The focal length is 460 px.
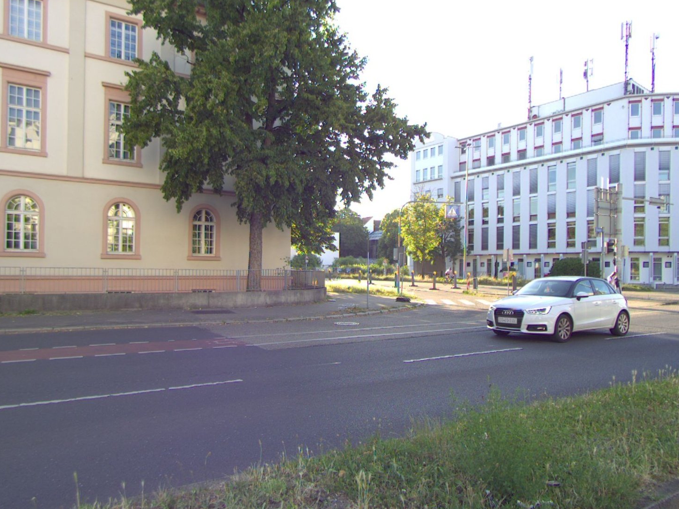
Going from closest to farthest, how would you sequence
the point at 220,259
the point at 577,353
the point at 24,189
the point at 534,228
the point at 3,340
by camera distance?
1. the point at 577,353
2. the point at 3,340
3. the point at 24,189
4. the point at 220,259
5. the point at 534,228

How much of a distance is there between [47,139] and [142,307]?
26.4 feet

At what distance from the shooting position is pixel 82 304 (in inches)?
558

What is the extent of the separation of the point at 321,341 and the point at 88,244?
13.0 m

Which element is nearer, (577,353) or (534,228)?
(577,353)

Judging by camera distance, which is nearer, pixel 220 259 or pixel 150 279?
pixel 150 279

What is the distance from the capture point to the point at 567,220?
61769 millimetres

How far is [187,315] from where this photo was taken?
45.1 ft

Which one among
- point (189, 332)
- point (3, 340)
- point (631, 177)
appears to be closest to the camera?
point (3, 340)

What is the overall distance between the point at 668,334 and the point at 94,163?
19728 mm

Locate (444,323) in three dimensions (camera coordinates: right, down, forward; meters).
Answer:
(2.95, 1.88, 13.17)

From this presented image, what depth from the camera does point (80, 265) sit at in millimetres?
17752

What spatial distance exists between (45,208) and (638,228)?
63848 mm

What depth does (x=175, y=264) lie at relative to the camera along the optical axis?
19806 mm

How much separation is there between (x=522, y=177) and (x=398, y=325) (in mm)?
58761

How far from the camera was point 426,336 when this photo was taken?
10.5 m

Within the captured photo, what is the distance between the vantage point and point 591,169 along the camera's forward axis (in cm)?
5855

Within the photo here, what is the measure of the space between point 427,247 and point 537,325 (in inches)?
2256

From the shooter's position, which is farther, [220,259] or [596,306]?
[220,259]

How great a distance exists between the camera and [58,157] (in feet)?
57.3

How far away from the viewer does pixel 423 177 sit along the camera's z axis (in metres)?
76.1

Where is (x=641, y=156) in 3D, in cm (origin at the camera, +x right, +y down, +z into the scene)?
(3449, -1079, 5556)

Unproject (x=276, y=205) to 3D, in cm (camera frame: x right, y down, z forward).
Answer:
(-234, -173, 1667)
